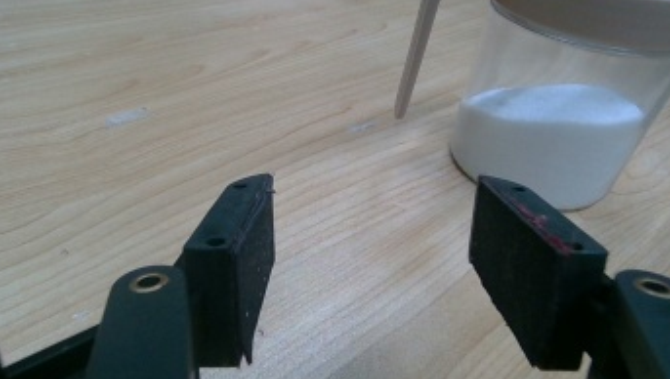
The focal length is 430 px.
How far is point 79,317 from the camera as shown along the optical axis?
13.5cm

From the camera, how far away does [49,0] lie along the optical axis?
34.4 centimetres

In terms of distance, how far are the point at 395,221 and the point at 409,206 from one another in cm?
1.3

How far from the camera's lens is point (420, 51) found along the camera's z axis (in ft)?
0.60

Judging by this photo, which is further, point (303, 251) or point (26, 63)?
point (26, 63)

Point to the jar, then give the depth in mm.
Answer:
(563, 126), 166 mm

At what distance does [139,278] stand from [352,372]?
0.270 feet

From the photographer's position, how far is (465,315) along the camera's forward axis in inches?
5.79

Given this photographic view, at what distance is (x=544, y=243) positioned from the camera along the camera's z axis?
0.07 metres

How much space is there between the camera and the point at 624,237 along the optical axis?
0.18 metres

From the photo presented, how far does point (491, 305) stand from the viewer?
0.494 ft

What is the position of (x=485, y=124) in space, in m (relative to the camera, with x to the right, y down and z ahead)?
(0.066, -0.029, 0.186)

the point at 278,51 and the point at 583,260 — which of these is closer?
the point at 583,260

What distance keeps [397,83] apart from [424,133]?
6.0 centimetres

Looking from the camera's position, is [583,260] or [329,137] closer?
[583,260]

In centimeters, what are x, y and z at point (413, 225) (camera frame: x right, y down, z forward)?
(3.3, 1.5, 17.9)

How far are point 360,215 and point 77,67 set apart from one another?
0.688ft

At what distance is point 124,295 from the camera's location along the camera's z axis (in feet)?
0.21
